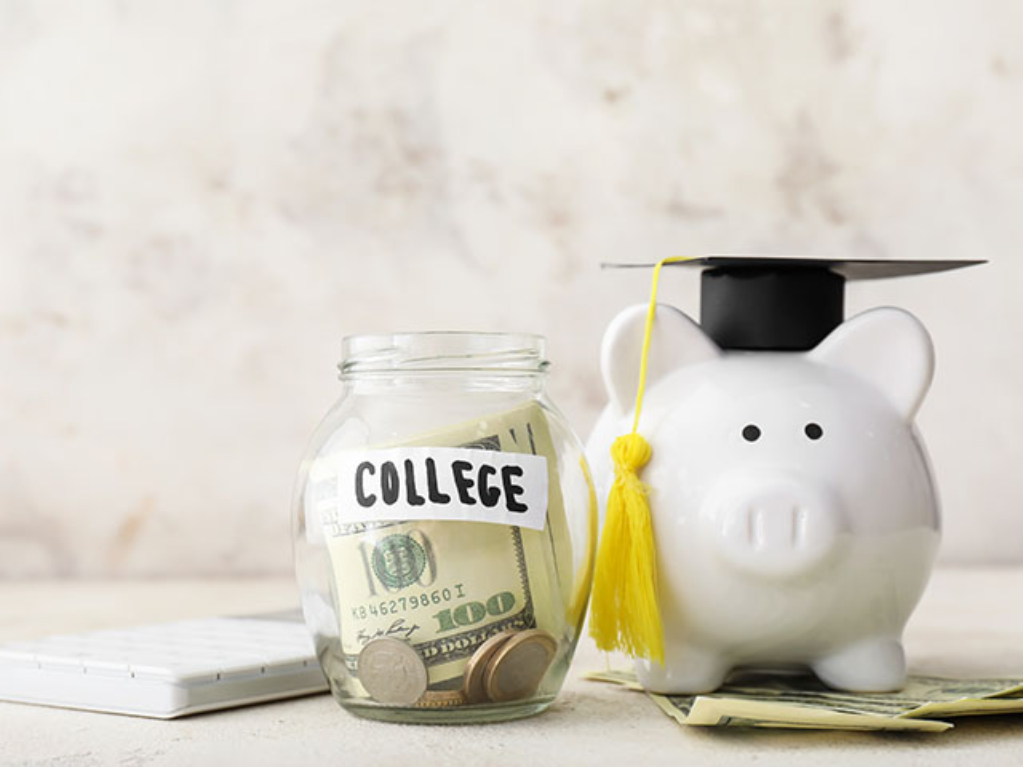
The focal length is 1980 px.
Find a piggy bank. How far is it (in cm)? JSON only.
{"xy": [779, 497], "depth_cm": 72.5}
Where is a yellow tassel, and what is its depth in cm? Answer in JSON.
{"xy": [628, 537], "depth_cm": 74.5}
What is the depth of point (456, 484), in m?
0.694
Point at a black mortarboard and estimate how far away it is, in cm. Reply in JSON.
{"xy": [784, 294], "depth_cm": 78.5}
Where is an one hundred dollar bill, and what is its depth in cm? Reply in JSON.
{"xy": [449, 560], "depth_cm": 69.2}
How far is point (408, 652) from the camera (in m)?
0.690
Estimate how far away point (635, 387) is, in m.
0.778
